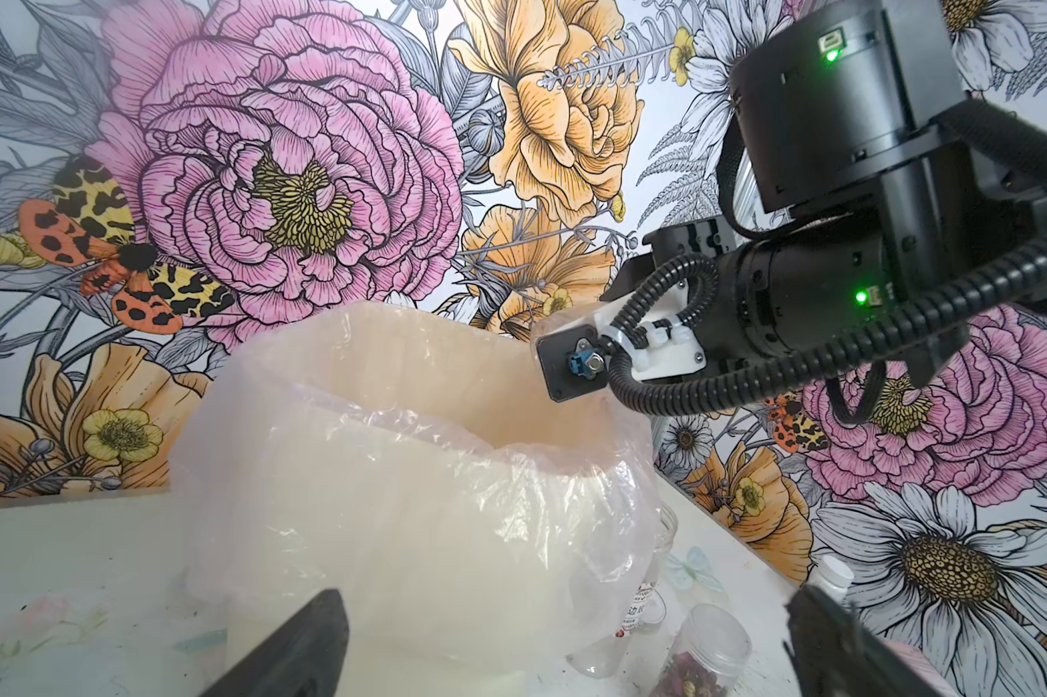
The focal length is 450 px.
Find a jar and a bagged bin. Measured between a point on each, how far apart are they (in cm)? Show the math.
Jar: pixel (710, 651), depth ≈ 36.4 cm
Bagged bin: pixel (381, 465), depth ≈ 20.1 cm
Gap across the image ≈ 26.4 cm
Depth gap = 36.4 - 20.1 = 16.3 cm
Total distance = sqrt(gap across the image^2 + depth gap^2) = sqrt(26.4^2 + 16.3^2) = 31.0 cm
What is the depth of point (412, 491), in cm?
20.4
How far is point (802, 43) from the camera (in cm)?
16.6
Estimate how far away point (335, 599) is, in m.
0.088
